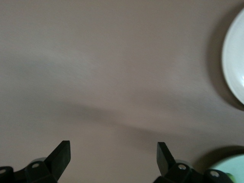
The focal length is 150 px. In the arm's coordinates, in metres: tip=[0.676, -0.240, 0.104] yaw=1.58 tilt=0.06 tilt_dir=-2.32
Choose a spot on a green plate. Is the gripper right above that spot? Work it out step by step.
Green plate: at (228, 167)
Going straight down, the gripper lands at: (120, 124)
Offset right in the picture ≈ 0.189 m
Offset up in the picture ≈ -0.077 m
Picture right, in the arm's axes = (cos(yaw), sin(yaw)) = (cos(1.58), sin(1.58)) = (-0.009, 1.000)
Picture up, in the arm's axes = (-sin(yaw), cos(yaw)) = (-1.000, -0.009)
Move = offset right × picture right + offset up × picture up = 0.189 × (-0.009, 1.000) + (-0.077) × (-1.000, -0.009) = (0.075, 0.190) m
Goal = tip + move = (0.676, -0.240) + (0.075, 0.190) = (0.751, -0.050) m
Length of the move = √(0.075² + 0.190²) = 0.204 m
Lined up (within 0.02 m)? 0.204 ≥ 0.02, so no
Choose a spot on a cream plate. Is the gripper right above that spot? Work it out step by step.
Cream plate: at (234, 61)
Going straight down, the gripper lands at: (120, 124)
Offset right in the picture ≈ 0.195 m
Offset up in the picture ≈ 0.108 m
Picture right, in the arm's axes = (cos(yaw), sin(yaw)) = (cos(1.58), sin(1.58)) = (-0.009, 1.000)
Picture up, in the arm's axes = (-sin(yaw), cos(yaw)) = (-1.000, -0.009)
Move = offset right × picture right + offset up × picture up = 0.195 × (-0.009, 1.000) + 0.108 × (-1.000, -0.009) = (-0.110, 0.194) m
Goal = tip + move = (0.676, -0.240) + (-0.110, 0.194) = (0.566, -0.046) m
Length of the move = √((-0.110)² + 0.194²) = 0.223 m
Lined up (within 0.02 m)? 0.223 ≥ 0.02, so no
